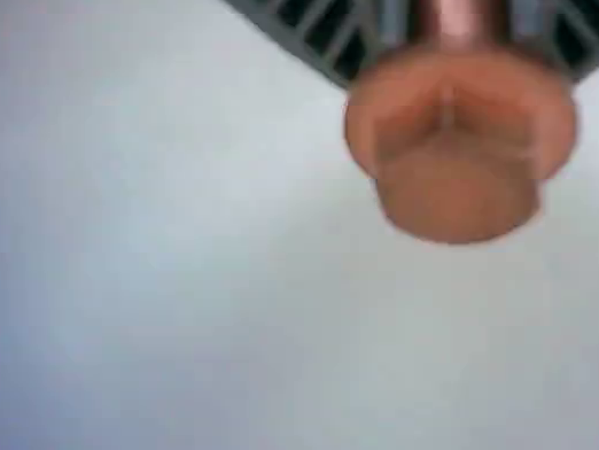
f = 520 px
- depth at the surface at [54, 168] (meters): 0.147
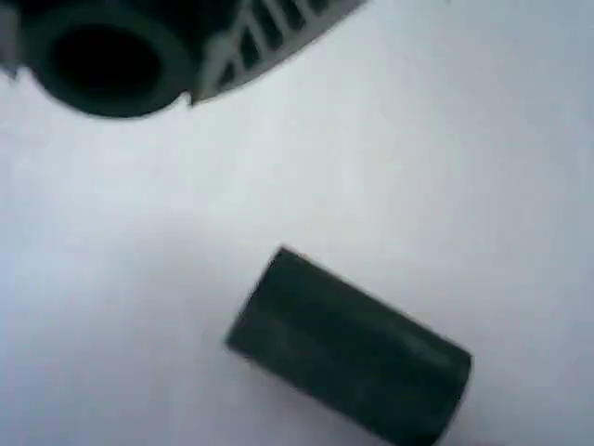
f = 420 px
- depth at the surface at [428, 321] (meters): 0.199
